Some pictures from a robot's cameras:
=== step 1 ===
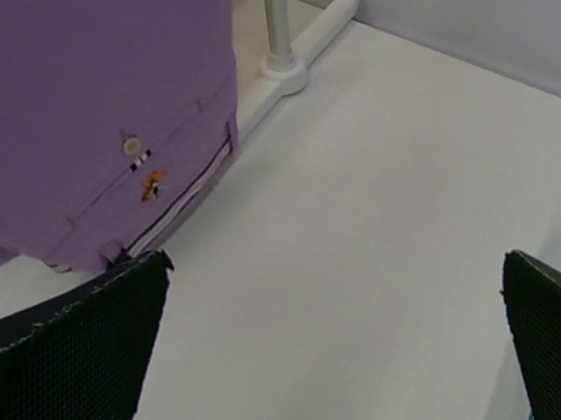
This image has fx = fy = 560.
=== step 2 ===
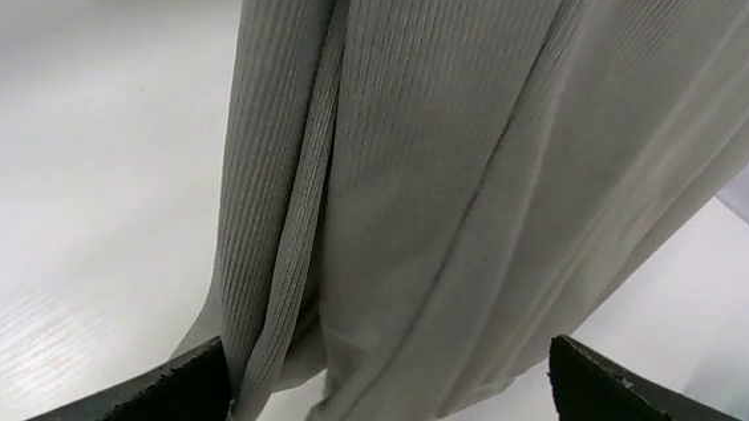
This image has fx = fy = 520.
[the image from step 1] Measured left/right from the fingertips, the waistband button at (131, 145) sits 16 centimeters left.
